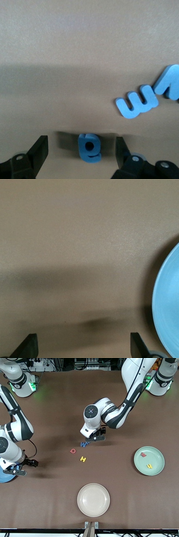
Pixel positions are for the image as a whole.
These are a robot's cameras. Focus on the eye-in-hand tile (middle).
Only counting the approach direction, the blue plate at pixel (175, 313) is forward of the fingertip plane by 40 mm.
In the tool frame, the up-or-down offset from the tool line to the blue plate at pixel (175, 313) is 8 mm up.
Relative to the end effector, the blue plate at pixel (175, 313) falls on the right.
